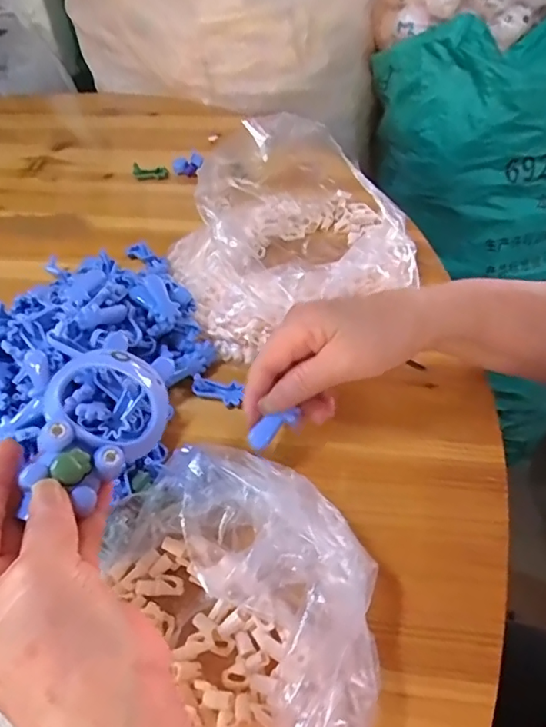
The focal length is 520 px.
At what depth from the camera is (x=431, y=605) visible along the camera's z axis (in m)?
0.27

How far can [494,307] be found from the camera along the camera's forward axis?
30.6cm

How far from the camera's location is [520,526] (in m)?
1.03

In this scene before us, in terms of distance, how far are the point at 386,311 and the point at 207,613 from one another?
0.19 meters

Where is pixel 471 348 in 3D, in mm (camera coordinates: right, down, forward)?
(123, -9, 322)

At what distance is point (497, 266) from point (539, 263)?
6.3 centimetres

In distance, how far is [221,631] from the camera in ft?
0.86

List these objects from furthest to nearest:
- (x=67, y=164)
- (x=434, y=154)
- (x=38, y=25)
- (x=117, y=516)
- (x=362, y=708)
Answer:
1. (x=38, y=25)
2. (x=434, y=154)
3. (x=67, y=164)
4. (x=117, y=516)
5. (x=362, y=708)

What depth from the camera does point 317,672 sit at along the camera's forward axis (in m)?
0.23

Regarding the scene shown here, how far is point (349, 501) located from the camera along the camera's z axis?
1.028 ft

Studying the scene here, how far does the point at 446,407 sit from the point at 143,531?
0.696 ft

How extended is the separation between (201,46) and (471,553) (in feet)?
2.35

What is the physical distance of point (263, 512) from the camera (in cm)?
28.4

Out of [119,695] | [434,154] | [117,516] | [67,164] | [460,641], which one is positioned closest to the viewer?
[119,695]

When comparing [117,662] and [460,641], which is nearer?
[117,662]

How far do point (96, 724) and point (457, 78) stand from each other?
76.8 cm

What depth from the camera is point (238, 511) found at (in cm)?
29.1

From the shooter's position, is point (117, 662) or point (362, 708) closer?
point (117, 662)

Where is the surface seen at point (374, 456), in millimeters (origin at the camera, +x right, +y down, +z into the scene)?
(66, 60, 332)

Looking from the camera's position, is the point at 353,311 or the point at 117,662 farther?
the point at 353,311

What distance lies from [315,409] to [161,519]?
114 mm

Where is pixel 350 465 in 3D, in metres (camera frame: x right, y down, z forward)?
(0.050, 0.065, 0.331)

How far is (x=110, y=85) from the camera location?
0.84m
